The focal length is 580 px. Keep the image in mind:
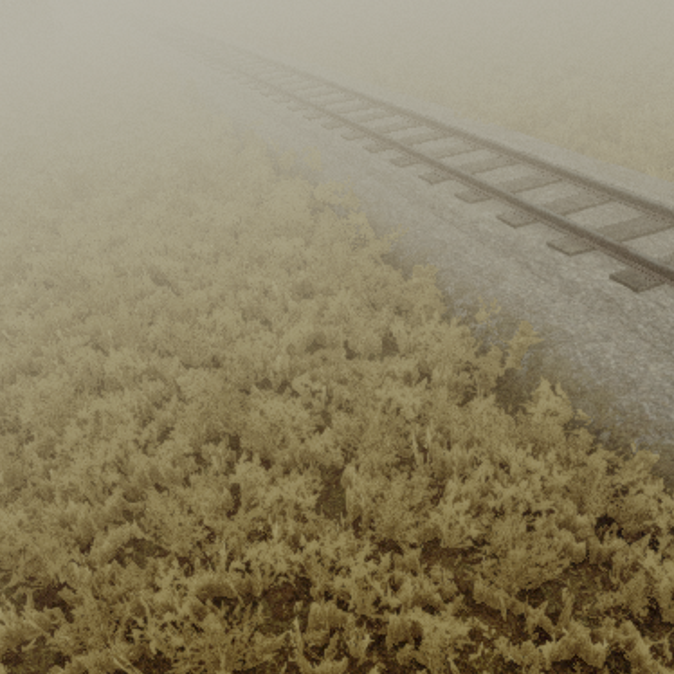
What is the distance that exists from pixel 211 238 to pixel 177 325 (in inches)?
140

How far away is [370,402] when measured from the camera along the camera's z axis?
21.7 ft

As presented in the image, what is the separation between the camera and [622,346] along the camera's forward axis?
279 inches

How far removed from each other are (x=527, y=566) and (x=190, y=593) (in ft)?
9.30

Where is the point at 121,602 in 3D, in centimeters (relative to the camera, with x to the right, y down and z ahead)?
(-194, 239, 488)

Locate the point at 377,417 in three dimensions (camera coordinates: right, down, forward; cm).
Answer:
(41, 85, 598)

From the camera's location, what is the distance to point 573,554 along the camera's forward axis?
17.0 ft

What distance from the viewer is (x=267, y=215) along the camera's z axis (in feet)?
37.8

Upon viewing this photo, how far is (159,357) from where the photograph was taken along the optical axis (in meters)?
7.75

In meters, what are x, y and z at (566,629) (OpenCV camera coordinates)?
(1.82, 2.35, 4.55)

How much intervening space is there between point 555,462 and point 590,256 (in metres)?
3.99

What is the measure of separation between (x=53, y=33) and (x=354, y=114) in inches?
1126

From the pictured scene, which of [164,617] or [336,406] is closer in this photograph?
[164,617]

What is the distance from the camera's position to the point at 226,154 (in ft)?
49.9

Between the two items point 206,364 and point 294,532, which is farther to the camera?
point 206,364

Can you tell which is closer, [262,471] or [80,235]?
[262,471]

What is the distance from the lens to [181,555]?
522 centimetres

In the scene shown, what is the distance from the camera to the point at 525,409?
6.98 meters

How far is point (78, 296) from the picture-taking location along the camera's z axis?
9.01 meters

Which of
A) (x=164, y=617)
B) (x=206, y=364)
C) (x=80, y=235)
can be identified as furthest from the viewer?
(x=80, y=235)

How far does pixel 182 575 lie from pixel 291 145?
12.2 m

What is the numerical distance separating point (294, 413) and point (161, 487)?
1699 millimetres

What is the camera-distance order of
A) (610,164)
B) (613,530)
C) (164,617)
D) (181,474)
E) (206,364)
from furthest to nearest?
(610,164)
(206,364)
(181,474)
(613,530)
(164,617)
